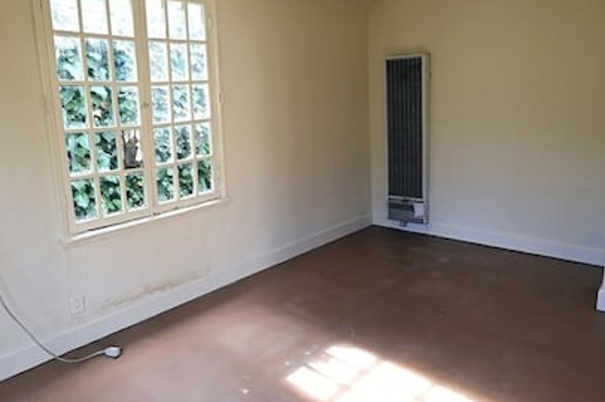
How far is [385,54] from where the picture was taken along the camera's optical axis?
465cm

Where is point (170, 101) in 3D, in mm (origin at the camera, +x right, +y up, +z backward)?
(-838, 631, -3157)

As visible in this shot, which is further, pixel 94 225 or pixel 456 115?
pixel 456 115

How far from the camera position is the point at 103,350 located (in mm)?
2823

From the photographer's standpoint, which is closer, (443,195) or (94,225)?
(94,225)

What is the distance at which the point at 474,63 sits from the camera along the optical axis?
13.7ft

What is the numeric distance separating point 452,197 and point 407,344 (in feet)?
6.76

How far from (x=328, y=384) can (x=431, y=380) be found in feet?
1.65

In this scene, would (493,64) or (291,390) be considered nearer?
(291,390)

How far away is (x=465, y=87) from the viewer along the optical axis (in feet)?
14.0

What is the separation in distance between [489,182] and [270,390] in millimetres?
2774

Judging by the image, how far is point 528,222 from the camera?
13.8ft

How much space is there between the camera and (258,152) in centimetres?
381

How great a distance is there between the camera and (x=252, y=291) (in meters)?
3.60

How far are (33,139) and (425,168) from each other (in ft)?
10.5

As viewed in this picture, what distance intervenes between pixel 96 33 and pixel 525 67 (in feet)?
10.3

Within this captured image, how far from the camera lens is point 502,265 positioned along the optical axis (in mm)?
3966

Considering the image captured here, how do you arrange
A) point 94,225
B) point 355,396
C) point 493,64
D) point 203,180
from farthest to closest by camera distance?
point 493,64 > point 203,180 > point 94,225 > point 355,396

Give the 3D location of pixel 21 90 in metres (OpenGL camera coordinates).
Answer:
(-1.40, 0.55, -2.45)

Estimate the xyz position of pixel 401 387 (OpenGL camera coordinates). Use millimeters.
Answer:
(472, -891, -2454)

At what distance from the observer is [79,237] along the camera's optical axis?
109 inches

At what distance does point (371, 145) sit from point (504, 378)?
2832 mm

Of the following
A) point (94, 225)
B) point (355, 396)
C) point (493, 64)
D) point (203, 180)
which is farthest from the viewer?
point (493, 64)
